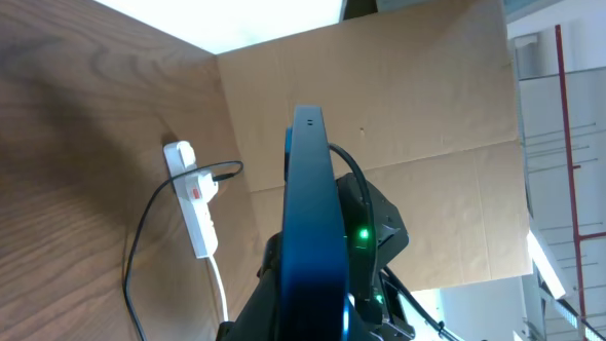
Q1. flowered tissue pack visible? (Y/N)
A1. N

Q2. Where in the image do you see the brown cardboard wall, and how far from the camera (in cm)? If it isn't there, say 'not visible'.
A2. x=403, y=106, 90.8 cm

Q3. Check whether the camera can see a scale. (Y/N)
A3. N

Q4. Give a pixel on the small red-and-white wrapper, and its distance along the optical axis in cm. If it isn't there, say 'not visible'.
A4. not visible

